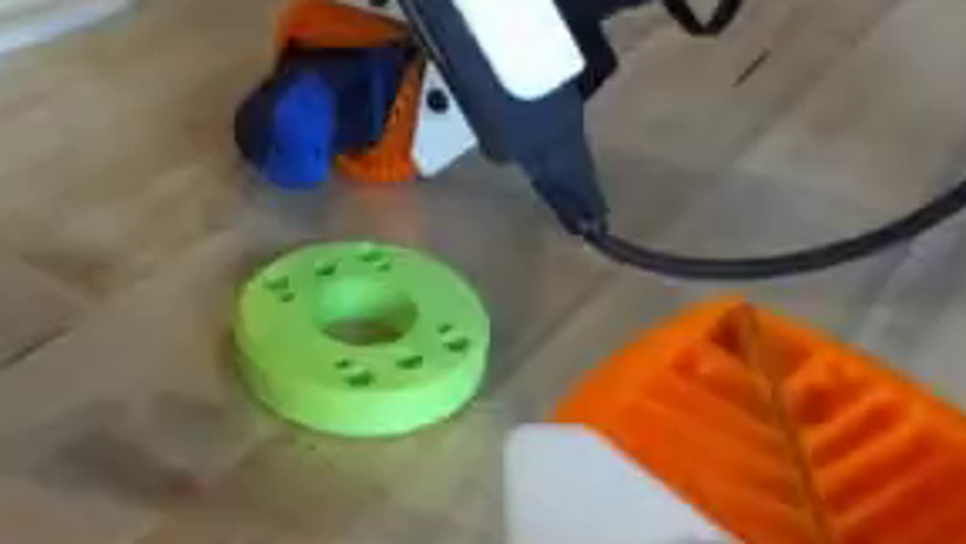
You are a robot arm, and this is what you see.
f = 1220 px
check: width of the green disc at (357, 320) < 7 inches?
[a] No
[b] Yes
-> [b]
